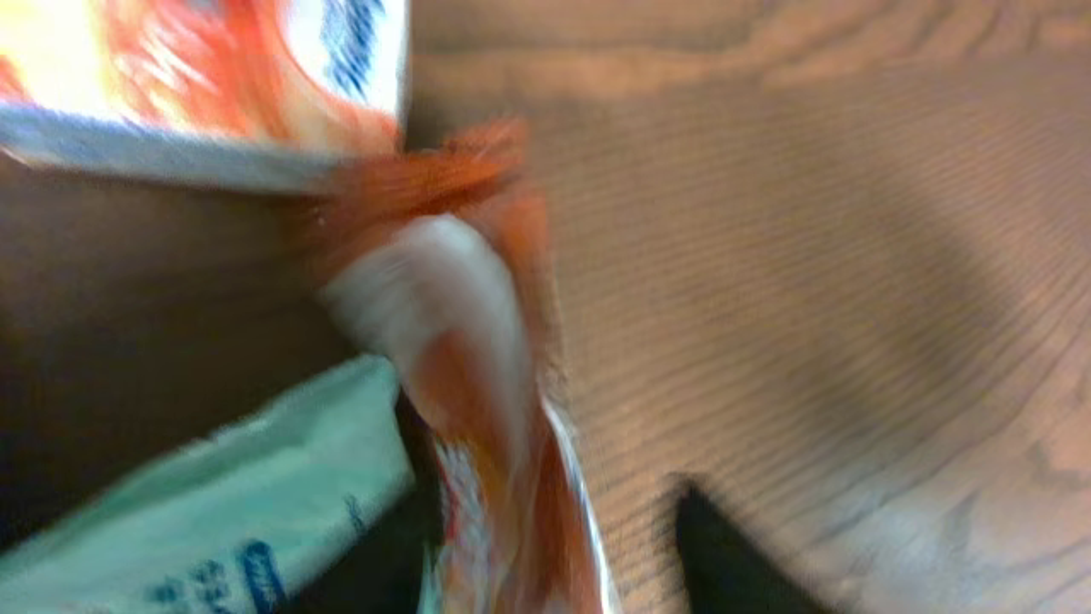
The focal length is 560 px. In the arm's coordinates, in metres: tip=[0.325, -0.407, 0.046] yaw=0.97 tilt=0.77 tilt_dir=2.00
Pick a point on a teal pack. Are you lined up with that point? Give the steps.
Teal pack: pixel (217, 529)
Spot straight below the gripper: (509, 492)
Error right in the picture: about -0.050 m
Error up in the picture: about -0.003 m
Picture right, in the arm's axes = (cos(yaw), sin(yaw)) = (cos(0.97), sin(0.97)) = (0.565, 0.825)
Picture up, in the arm's axes = (-sin(yaw), cos(yaw)) = (-0.825, 0.565)
Move = error right * picture right + error up * picture up = -0.050 * (0.565, 0.825) + (-0.003) * (-0.825, 0.565) = (-0.026, -0.043) m
Goal = tip + move = (0.325, -0.407) + (-0.026, -0.043) = (0.299, -0.450) m
Length of the move = sqrt((-0.026)^2 + (-0.043)^2) = 0.050 m
Lined up (within 0.02 m)? 0.050 >= 0.02, so no
